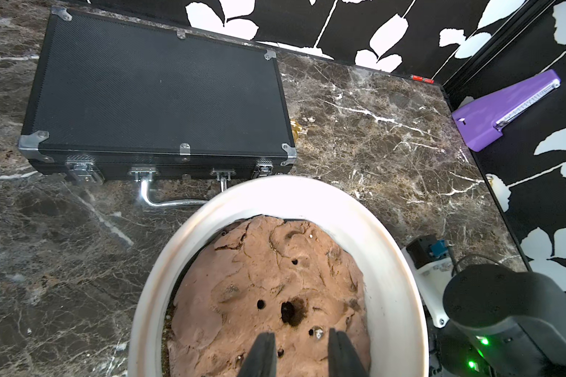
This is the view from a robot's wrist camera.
[request] fingertips to the black case near x=165, y=101, full move in tool frame pls
Report lengths in mm.
[reply] 173 mm to the left, 55 mm up and 273 mm forward
[request] How much space is there between your fingertips and the lumpy brown mass near x=272, y=278? Report lengths in mm.
[reply] about 123 mm
[request] How far is the pot near x=284, y=196 from the end of the gripper fingers? Report lengths in mm.
[reply] about 137 mm
